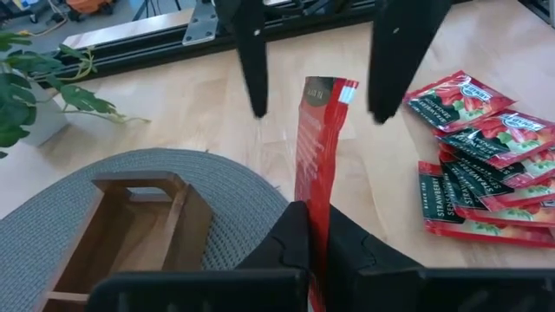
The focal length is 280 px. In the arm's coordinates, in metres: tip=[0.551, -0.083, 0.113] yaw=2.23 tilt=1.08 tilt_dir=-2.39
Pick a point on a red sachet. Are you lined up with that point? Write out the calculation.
Red sachet: pixel (320, 142)
Going straight down, the gripper lands at: (305, 207)
Gap right in the picture ≈ 0.009 m
Gap up in the picture ≈ -0.002 m
Picture right, in the arm's axes = (cos(yaw), sin(yaw)) = (cos(2.23), sin(2.23)) = (-0.612, 0.790)
Picture up, in the arm's axes = (-sin(yaw), cos(yaw)) = (-0.790, -0.612)
Move = gap right × picture right + gap up × picture up = 0.009 × (-0.612, 0.790) + (-0.002) × (-0.790, -0.612) = (-0.004, 0.008) m
Target = tip + move = (0.551, -0.083) + (-0.004, 0.008) = (0.547, -0.075) m
Distance to move = √((-0.004)² + 0.008²) = 0.009 m
Lined up (within 0.02 m)? 0.009 < 0.02, so yes
